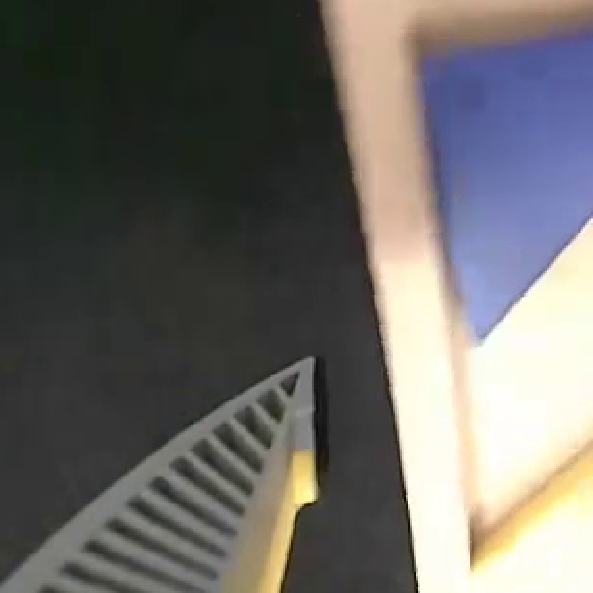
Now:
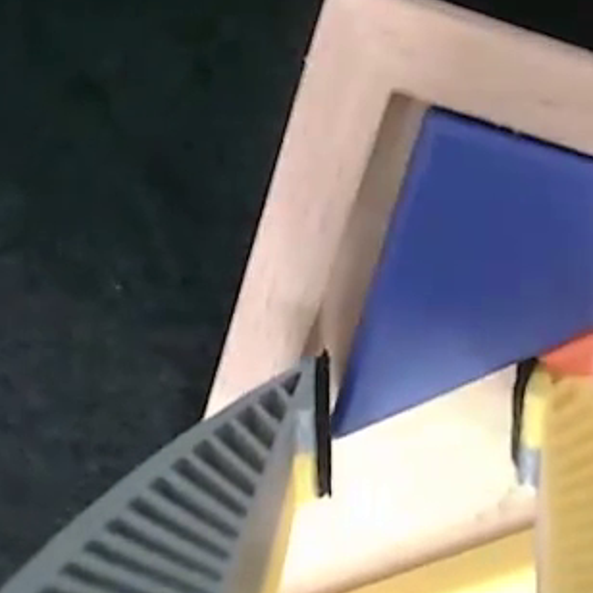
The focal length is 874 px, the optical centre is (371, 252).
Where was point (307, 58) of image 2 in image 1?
moved
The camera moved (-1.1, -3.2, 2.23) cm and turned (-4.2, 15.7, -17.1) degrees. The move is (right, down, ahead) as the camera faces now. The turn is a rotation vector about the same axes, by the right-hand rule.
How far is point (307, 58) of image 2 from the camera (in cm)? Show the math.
Match in image 1: it moved, so can't triangulate
Estimated depth ≈ 10.3 cm
